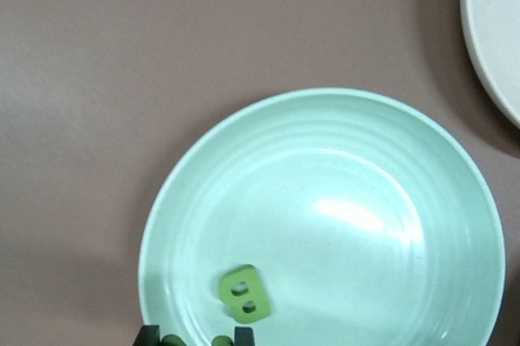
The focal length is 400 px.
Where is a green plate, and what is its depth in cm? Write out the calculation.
Position in the image: (360, 212)
Opposite edges: (160, 191), (501, 292)
Size in the image = √((501 − 160)² + (292 − 191)²) = 356 px
True size ≈ 19.2 cm
Distance = focal length × true size ÷ size in the image = 400 × 19.2 ÷ 356 = 21.6 cm
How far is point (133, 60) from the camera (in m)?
0.219
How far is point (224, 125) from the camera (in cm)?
19.7
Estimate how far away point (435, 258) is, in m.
0.229
